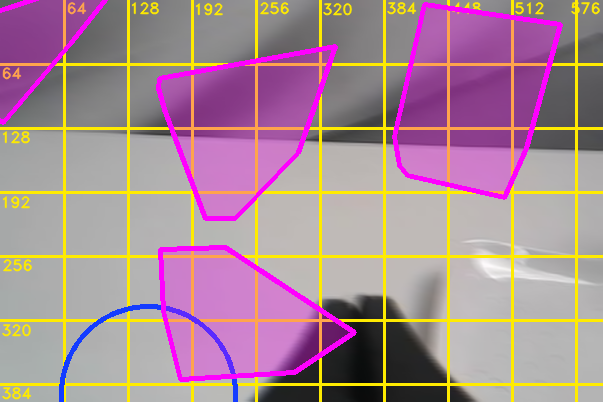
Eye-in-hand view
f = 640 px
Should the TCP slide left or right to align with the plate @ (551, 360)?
right

